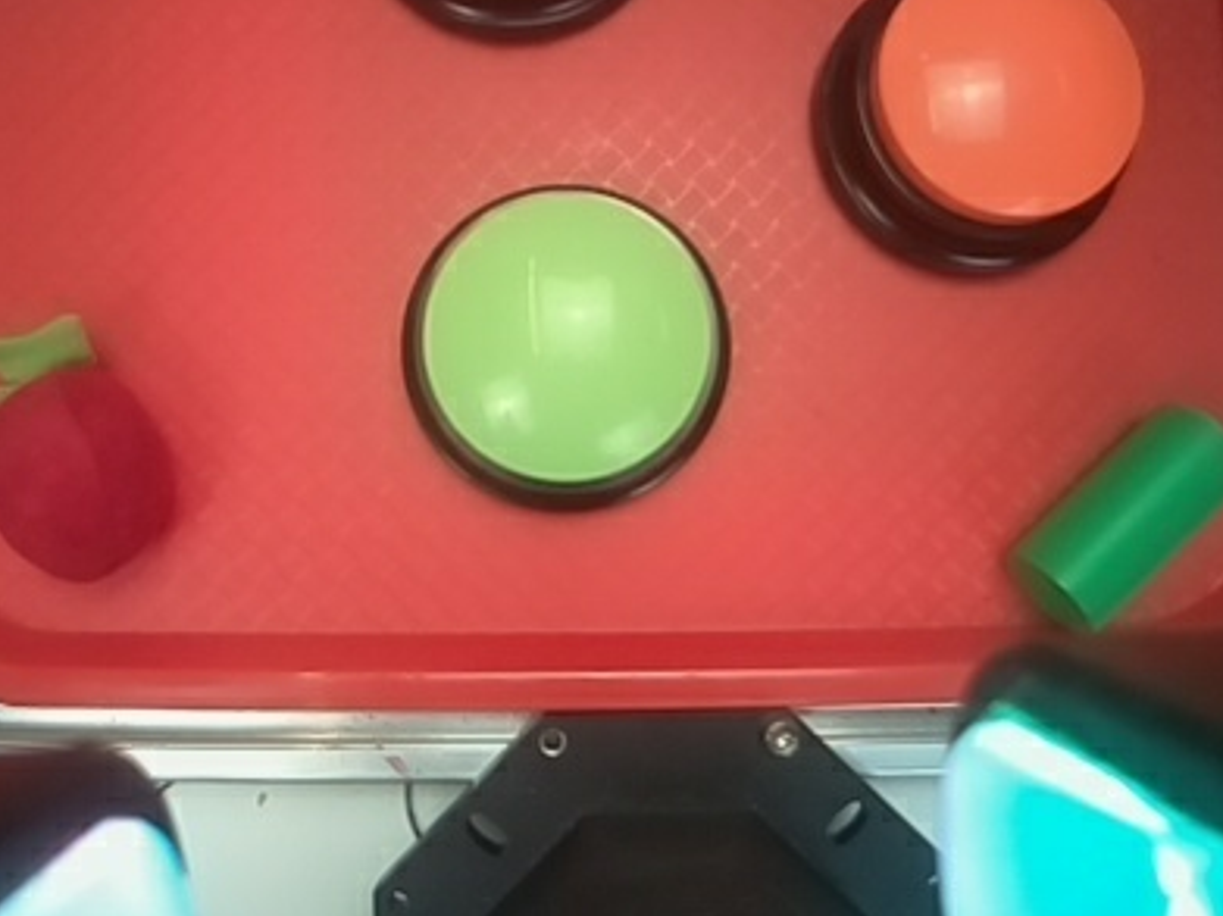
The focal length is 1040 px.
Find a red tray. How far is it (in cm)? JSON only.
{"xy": [258, 139], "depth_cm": 28.5}
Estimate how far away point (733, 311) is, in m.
0.287
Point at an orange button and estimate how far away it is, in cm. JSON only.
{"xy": [980, 114], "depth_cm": 25.5}
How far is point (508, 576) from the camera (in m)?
0.281
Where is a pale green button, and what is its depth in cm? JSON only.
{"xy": [567, 342], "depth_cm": 25.7}
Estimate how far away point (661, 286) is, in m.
0.260
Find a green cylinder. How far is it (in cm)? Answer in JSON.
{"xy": [1133, 514], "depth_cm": 26.1}
